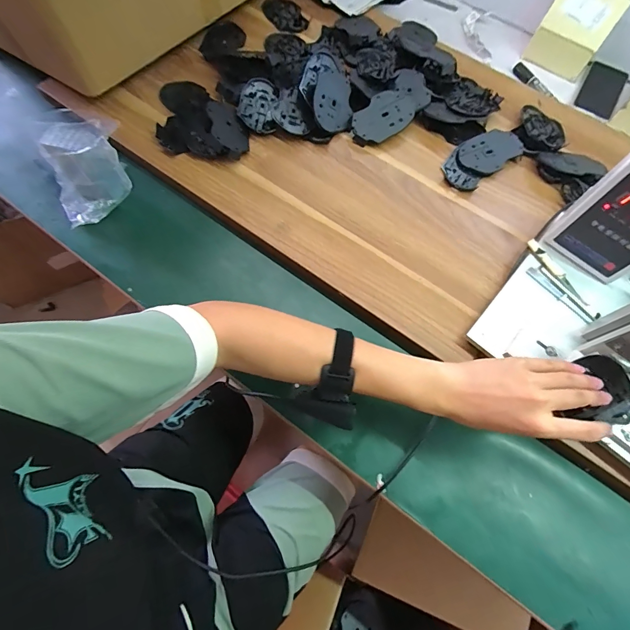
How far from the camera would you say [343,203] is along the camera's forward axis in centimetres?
59.0

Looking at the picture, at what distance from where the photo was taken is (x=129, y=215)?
598mm

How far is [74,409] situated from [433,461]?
1.320ft

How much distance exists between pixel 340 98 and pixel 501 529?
68.9cm

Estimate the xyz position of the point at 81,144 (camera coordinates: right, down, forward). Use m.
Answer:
(-0.313, -0.228, 0.487)

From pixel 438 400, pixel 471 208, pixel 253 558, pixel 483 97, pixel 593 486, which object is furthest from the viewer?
pixel 483 97

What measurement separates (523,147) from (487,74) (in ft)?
0.668

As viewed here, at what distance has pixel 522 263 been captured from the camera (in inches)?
20.52

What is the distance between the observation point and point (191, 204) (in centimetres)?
60.4

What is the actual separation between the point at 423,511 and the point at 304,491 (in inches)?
7.44

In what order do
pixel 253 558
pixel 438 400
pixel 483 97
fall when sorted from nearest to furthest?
pixel 438 400, pixel 253 558, pixel 483 97

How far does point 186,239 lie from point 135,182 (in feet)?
0.436

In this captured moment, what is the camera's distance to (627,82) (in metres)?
0.751

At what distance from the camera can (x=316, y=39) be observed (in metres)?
0.725

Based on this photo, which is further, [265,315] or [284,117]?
[284,117]

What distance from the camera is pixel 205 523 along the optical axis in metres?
0.564

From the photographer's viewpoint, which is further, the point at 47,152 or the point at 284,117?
the point at 284,117

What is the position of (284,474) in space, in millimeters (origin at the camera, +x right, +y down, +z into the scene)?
(-49, 256, 582)

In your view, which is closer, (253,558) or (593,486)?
(593,486)

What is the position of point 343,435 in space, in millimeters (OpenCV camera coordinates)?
(37, 158, 475)

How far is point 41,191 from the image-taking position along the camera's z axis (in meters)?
0.608

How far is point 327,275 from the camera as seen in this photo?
1.753ft

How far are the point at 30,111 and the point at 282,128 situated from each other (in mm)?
440
